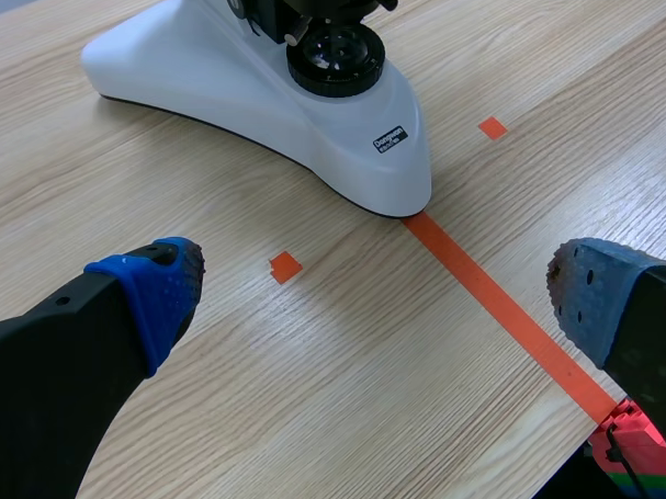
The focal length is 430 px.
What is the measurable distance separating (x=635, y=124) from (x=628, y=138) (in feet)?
0.068

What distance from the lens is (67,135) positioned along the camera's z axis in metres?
0.366

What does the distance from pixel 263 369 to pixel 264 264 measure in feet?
0.243

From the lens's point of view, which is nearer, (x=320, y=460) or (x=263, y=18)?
(x=320, y=460)

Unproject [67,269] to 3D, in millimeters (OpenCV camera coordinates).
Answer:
(-189, 14, 308)

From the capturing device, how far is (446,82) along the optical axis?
1.301 feet

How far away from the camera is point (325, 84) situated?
0.276 m

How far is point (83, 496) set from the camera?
0.242 metres

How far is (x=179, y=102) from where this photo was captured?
1.114 ft

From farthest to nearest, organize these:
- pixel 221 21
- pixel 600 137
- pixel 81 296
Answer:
pixel 600 137 → pixel 221 21 → pixel 81 296

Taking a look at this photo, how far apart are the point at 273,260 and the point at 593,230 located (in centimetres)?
24.1

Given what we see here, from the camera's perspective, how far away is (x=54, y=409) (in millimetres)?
70

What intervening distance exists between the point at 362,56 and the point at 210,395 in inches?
9.30

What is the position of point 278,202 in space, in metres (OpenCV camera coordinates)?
(-0.042, -0.036, 0.334)

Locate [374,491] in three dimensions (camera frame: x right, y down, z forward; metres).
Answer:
(0.024, 0.139, 0.242)

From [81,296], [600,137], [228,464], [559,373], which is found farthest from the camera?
[600,137]

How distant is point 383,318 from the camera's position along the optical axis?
0.952ft

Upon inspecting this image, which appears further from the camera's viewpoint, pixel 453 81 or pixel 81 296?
pixel 453 81

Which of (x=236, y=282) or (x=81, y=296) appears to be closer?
(x=81, y=296)

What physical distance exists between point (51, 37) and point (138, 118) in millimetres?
153

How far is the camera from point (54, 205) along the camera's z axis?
1.091 ft

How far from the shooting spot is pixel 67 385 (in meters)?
0.072

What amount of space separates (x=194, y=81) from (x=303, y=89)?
9.0 cm
